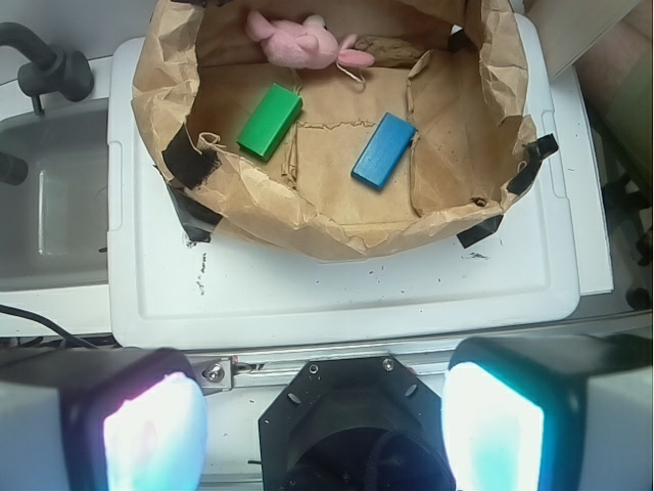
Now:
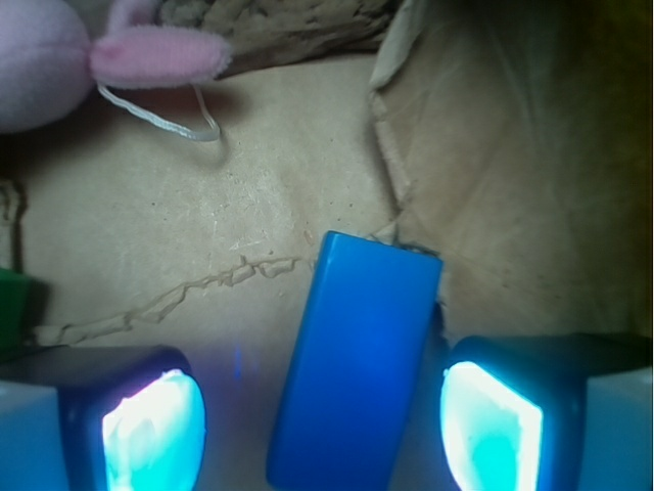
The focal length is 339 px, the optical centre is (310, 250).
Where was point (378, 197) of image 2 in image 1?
[404, 113]
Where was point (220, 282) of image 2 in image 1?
[350, 124]
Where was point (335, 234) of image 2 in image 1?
[387, 114]
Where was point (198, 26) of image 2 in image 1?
[365, 51]
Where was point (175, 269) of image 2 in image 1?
[339, 117]
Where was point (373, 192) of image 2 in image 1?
[403, 111]
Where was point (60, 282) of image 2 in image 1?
[307, 111]
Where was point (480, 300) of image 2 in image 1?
[428, 150]
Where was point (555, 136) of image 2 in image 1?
[469, 107]
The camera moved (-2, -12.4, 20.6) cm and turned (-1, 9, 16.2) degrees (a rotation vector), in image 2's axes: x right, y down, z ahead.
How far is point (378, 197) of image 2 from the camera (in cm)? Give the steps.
Match in image 1: (404, 113)
Lens distortion: small
With the camera's turn undone = (404, 113) rotated by (1, -9, -16.2) degrees = (308, 96)
Parallax in y = 96 − 197 = -101 px
Pixels from centre = 96 − 250 = -154 px
Depth = (focal length × move down − pixels from centre × move ahead) / parallax = (339 × (-12.4) − (-154) × 20.6) / (-101) = (-4203.6 − (-3172.4)) / (-101) = -1031.2 / (-101) = 10.2 cm
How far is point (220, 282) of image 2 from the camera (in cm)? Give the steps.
Match in image 1: (350, 124)
Lens distortion: small
With the camera's turn undone = (350, 124) rotated by (1, -9, -16.2) degrees = (259, 118)
Parallax in y = 118 − 282 = -164 px
Pixels from centre = 118 − 250 = -132 px
Depth = (focal length × move down − pixels from centre × move ahead) / parallax = (339 × (-12.4) − (-132) × 20.6) / (-164) = (-4203.6 − (-2719.2)) / (-164) = -1484.4 / (-164) = 9.1 cm
